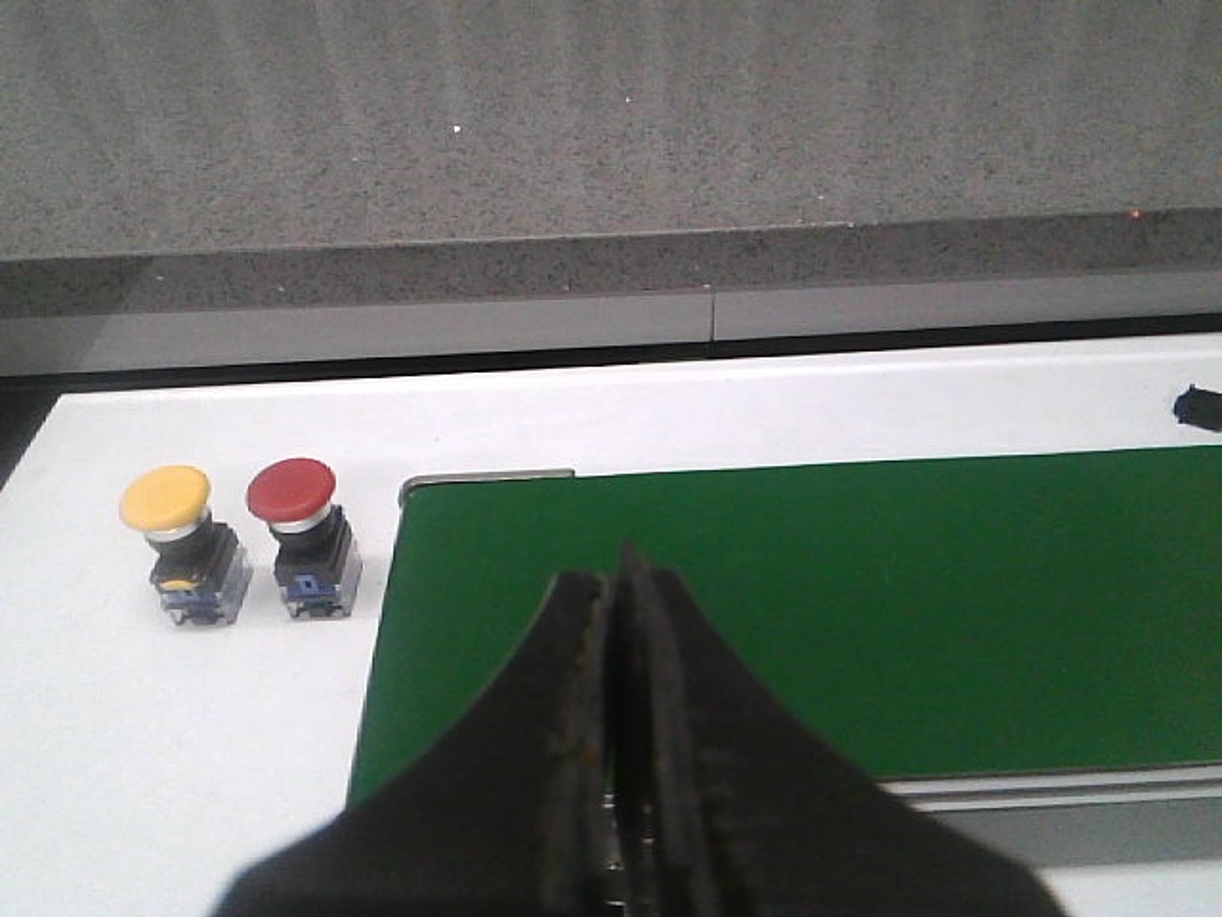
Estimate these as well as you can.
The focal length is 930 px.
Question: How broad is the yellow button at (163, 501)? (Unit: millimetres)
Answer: Looks like 36 mm.

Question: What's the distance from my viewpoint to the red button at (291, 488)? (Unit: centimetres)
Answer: 41.8 cm, roughly.

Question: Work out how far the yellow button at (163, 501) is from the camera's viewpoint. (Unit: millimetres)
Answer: Estimated at 414 mm.

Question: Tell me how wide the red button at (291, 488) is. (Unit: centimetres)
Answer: About 3.7 cm.

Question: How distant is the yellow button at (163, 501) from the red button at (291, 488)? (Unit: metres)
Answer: It comes to 0.055 m.

